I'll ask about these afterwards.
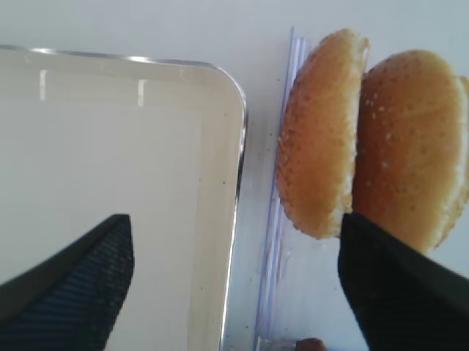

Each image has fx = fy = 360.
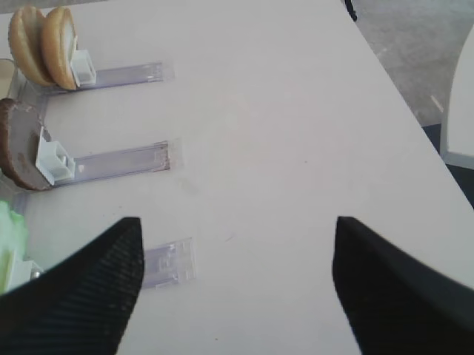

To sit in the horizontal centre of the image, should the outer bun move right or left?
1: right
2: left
1
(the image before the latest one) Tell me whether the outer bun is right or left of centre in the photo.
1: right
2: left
1
